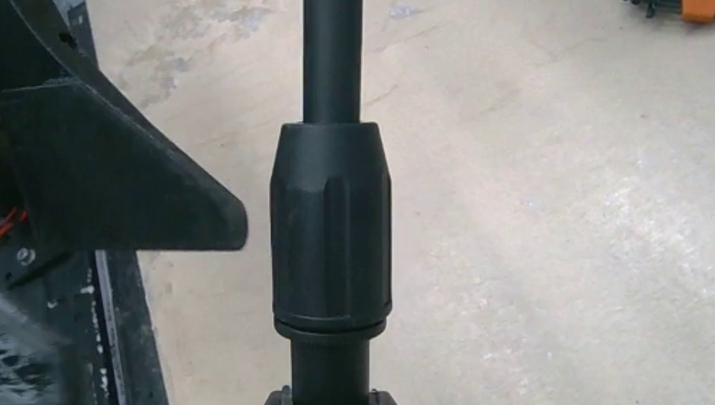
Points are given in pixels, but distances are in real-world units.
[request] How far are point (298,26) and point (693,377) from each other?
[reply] 37.0 centimeters
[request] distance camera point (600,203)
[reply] 31.7 centimeters
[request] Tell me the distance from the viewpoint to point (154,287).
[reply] 41.0 centimeters
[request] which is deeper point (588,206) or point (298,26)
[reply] point (298,26)
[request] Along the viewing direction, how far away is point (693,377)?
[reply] 25.9 centimeters
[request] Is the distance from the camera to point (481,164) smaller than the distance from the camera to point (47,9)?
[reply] no
